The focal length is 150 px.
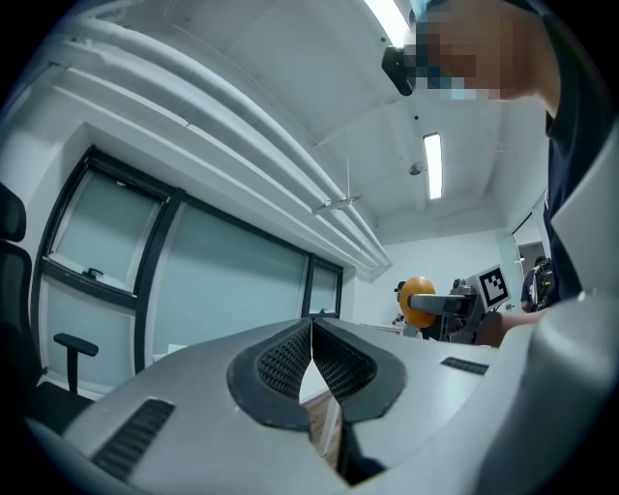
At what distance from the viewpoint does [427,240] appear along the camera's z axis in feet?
9.473

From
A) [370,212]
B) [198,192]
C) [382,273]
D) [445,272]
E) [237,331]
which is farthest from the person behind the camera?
[370,212]

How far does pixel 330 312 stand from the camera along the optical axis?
249.9 centimetres

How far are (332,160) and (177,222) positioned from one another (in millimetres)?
2450

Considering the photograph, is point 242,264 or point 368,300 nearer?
point 242,264

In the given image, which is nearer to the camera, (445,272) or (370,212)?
(445,272)

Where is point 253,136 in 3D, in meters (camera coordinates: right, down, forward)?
(-0.402, -0.778, 0.847)

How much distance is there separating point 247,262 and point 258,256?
0.162 m

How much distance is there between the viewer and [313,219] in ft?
5.843

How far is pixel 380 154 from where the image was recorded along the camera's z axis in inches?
83.96

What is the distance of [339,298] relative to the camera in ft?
9.065

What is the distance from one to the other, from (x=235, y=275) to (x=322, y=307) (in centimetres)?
162.3

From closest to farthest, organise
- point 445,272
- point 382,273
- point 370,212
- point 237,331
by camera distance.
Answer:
1. point 237,331
2. point 445,272
3. point 382,273
4. point 370,212

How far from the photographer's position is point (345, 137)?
1.956 metres

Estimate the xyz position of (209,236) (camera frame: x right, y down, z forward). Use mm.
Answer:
(-961, -99, 1217)

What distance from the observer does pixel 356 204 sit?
9.606ft

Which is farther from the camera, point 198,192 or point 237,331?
point 237,331

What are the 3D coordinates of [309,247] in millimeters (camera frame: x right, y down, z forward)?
(-28, 16, 2038)

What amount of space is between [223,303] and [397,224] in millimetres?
3990

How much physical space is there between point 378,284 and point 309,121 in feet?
11.612

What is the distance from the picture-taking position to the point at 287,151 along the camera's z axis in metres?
0.886

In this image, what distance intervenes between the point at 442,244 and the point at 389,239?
1284mm

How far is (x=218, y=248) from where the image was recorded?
50.14 inches
